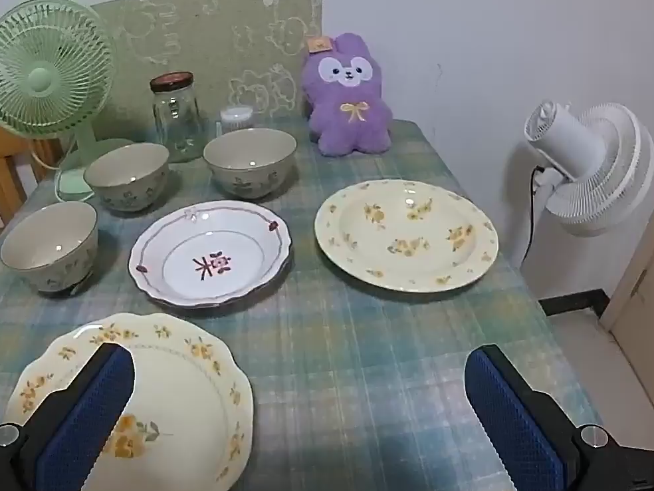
1. From the camera, how far is the purple plush toy at (343, 77)?
A) 1300 mm
B) 2686 mm
C) 629 mm
D) 5549 mm
C
2. which one closer to camera, the dark lid at (177, 80) or the green desk fan at (44, 65)?
A) the green desk fan
B) the dark lid
A
3. Quick check: width of the purple plush toy at (343, 77)?
A) 66 mm
B) 121 mm
C) 219 mm
D) 37 mm
B
4. dist the dark lid at (177, 80) to the green desk fan at (44, 65)?
A) 1854 mm
B) 438 mm
C) 902 mm
D) 213 mm
D
